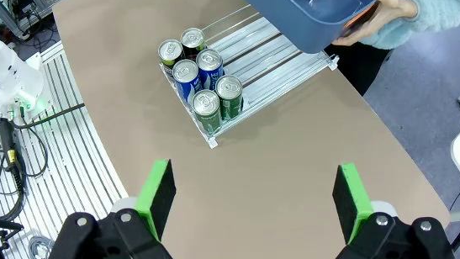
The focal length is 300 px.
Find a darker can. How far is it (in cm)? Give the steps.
Position in the image: (185, 69)
Edge pixels: (177, 83), (199, 79)
Apparent size = √((199 - 177)² + (83 - 79)²) = 22 px
True size ≈ 4.4 cm
Distance = focal length × true size / apparent size = 300 × 4.4 / 22 = 60.0 cm
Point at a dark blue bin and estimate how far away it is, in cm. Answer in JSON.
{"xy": [312, 22], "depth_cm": 43.0}
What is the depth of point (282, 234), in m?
0.585
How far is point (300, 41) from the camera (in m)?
0.490
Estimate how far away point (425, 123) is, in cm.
167.6
